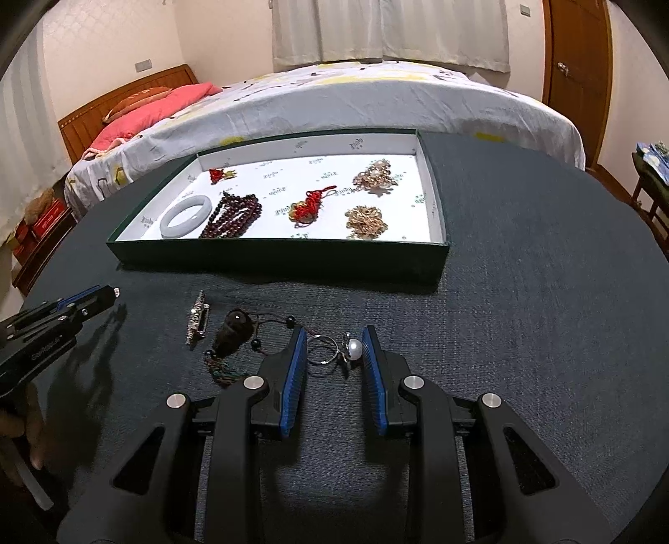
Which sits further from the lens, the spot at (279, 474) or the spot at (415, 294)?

The spot at (415, 294)

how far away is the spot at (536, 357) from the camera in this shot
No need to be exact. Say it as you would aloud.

Eleven centimetres

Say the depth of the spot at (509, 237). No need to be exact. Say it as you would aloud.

Eighteen centimetres

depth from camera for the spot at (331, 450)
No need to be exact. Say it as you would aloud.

Ten centimetres

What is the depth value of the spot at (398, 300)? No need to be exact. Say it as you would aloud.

Sixteen centimetres

